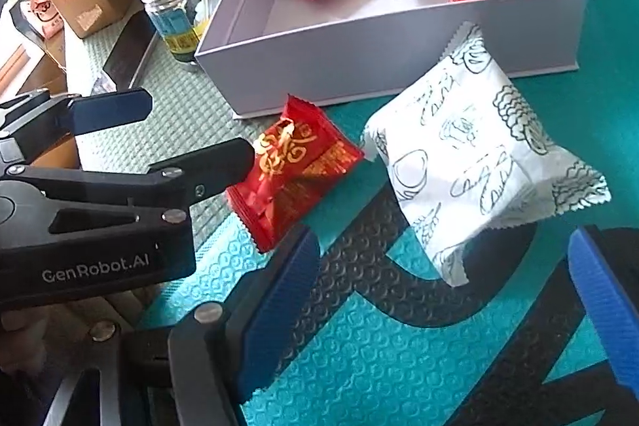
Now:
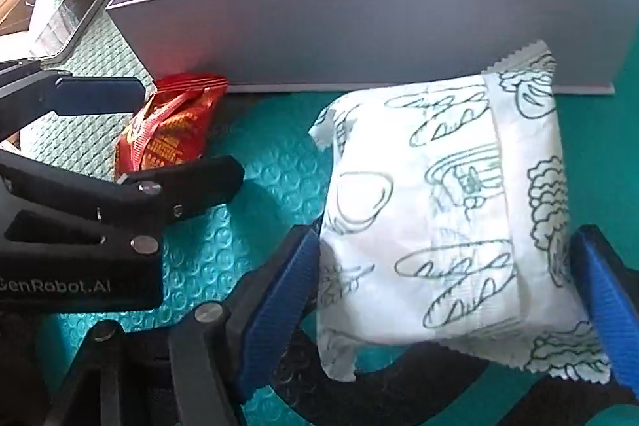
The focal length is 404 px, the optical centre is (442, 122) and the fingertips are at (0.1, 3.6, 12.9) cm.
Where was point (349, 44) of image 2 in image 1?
[385, 64]
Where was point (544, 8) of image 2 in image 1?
[519, 19]
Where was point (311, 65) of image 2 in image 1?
[357, 82]
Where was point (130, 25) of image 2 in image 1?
[212, 70]
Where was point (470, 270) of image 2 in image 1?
[489, 171]
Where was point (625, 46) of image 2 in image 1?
[578, 34]
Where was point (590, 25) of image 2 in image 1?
[552, 23]
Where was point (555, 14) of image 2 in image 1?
[526, 21]
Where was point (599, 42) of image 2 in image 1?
[560, 35]
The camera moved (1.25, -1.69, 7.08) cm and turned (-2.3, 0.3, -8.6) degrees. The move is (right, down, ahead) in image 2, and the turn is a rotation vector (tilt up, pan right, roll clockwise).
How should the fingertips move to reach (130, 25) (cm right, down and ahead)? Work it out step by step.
Same point in image 1: (212, 70)
Lens distortion: too large to triangulate
Depth ≈ 13.3 cm
Right of the camera ≈ -13.6 cm
Down from the camera ≈ -4.2 cm
From the fingertips = (right, down, depth) − fingertips = (-13.6, -4.2, 13.3) − (0.1, 3.6, 12.9) = (-13.7, -7.8, 0.4) cm
If I closed now, would that point be between the fingertips? no
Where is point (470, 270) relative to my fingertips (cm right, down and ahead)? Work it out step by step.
Same point in image 1: (489, 171)
Lens distortion: small
Corrected for the turn = (489, 171) rotated by (2.3, -0.3, 8.6) degrees = (480, 161)
Shift in y = 161 − 270 = -109 px
Pixels from centre = 161 − 122 = 39 px
Depth = (focal length × move down − pixels from centre × move ahead) ÷ shift = (404 × (-1.69) − 39 × 7.08) ÷ (-109) = (-682.76 − 276.12) ÷ (-109) = -958.88 ÷ (-109) = 8.8 cm
Right of the camera ≈ 0.6 cm
Down from the camera ≈ 3.4 cm
From the fingertips = (right, down, depth) − fingertips = (0.6, 3.4, 8.8) − (0.1, 3.6, 12.9) = (0.5, -0.2, -4.1) cm
If I closed now, would that point be between the fingertips? maybe
